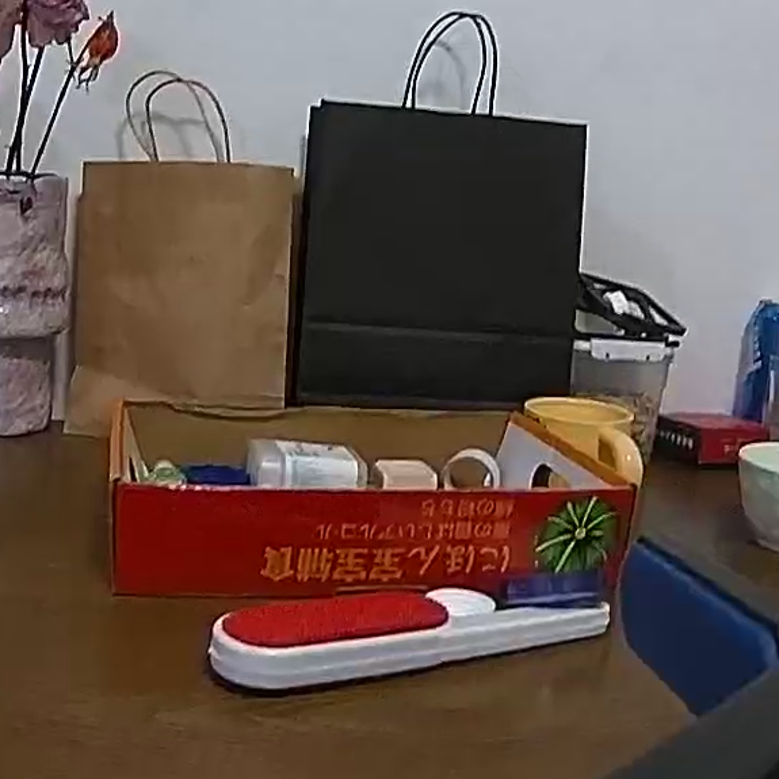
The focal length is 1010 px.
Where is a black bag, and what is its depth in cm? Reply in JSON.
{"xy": [438, 225], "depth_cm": 90.8}
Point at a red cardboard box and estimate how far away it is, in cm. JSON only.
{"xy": [558, 518], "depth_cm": 60.8}
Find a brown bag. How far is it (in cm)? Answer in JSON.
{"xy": [182, 249], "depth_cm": 94.6}
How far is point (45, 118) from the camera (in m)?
0.98
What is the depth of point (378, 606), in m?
0.51
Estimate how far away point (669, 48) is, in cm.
101.5
